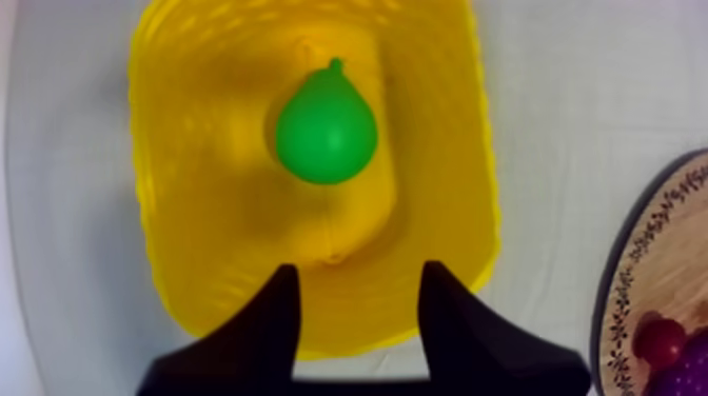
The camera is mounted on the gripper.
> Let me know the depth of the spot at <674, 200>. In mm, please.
I'd say 303 millimetres.
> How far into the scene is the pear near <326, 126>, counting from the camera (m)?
That's 0.239 metres.
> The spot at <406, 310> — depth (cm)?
Roughly 22.3 centimetres.
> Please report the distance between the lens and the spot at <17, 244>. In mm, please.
The spot at <17, 244> sits about 311 millimetres away.
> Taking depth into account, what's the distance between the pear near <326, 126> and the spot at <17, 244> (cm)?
About 34.8 centimetres, straight-line.
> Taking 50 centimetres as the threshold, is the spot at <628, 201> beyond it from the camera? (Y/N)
N
